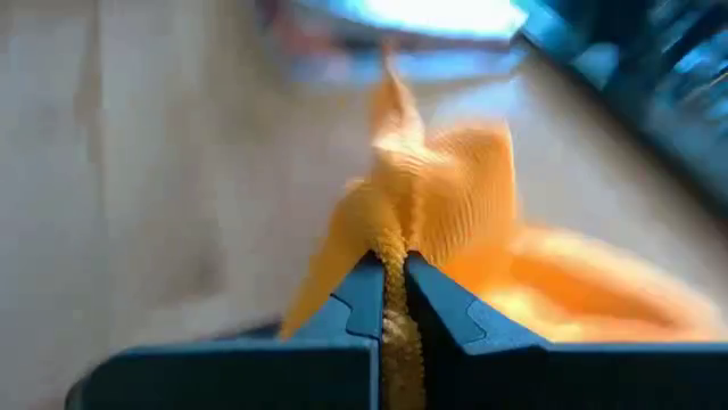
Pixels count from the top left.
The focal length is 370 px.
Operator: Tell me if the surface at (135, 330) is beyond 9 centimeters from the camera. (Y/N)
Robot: Y.
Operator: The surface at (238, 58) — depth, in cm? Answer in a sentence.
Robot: The distance from the camera to the surface at (238, 58) comes out to 25.3 centimeters.
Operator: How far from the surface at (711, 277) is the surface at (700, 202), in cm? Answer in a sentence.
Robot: The 3D distance between the surface at (700, 202) and the surface at (711, 277) comes to 7.3 centimeters.
